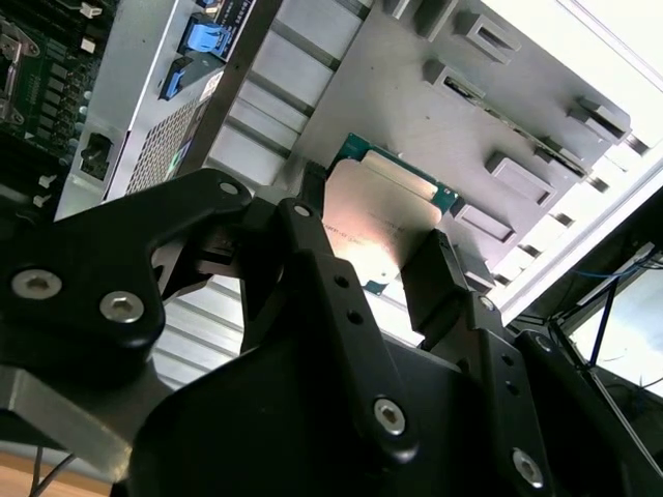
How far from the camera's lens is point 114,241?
76 mm

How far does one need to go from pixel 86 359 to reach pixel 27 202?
353mm

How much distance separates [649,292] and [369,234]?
4.939 feet

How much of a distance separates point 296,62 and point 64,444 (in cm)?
29.2

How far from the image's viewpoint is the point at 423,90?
30.5cm

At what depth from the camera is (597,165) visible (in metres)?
0.340

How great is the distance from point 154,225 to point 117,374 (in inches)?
1.30

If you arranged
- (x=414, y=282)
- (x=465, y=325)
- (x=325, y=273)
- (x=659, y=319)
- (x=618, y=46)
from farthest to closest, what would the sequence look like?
(x=659, y=319) → (x=618, y=46) → (x=414, y=282) → (x=465, y=325) → (x=325, y=273)

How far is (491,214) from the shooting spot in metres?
0.357

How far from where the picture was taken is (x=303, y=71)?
0.305 meters

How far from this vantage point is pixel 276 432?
61 mm

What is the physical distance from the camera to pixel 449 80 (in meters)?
0.280

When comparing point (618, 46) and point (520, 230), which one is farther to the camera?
point (520, 230)

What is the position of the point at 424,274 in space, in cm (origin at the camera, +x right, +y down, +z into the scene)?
(3.3, 1.0, 14.4)

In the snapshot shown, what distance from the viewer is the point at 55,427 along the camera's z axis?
0.062 metres

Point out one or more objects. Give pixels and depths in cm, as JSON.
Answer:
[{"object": "cpu", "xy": [377, 223], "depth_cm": 14.8}]

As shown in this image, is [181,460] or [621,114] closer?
[181,460]

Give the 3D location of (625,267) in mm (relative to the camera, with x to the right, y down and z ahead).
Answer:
(797, 58, 1097)
